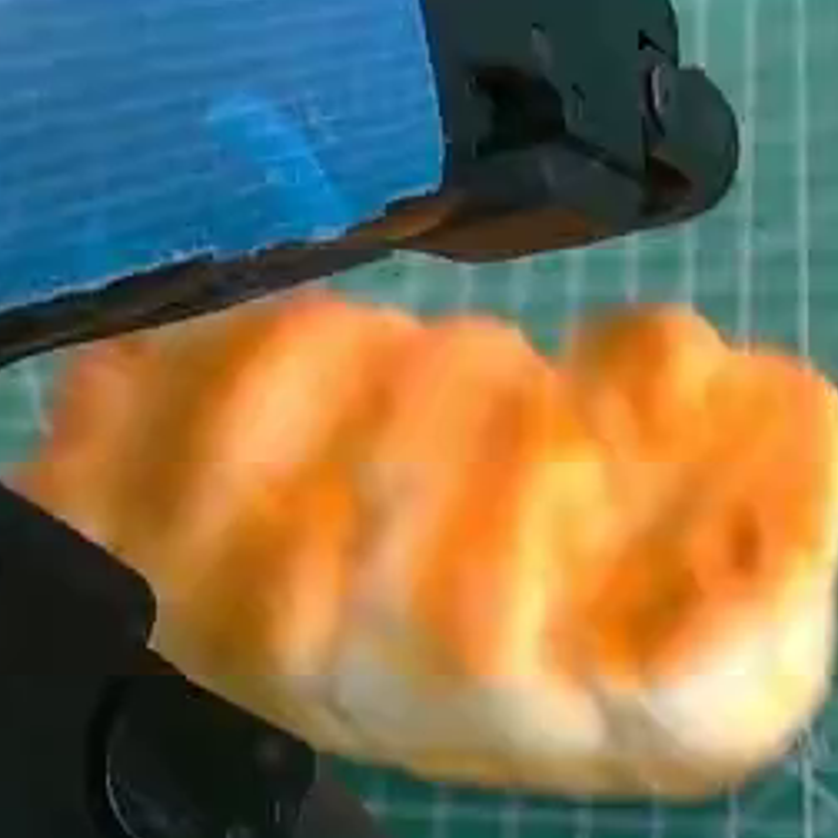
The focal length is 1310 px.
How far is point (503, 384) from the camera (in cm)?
16.6
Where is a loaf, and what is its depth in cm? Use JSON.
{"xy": [473, 560], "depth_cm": 15.3}
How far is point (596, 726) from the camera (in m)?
0.153
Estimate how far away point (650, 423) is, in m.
0.160
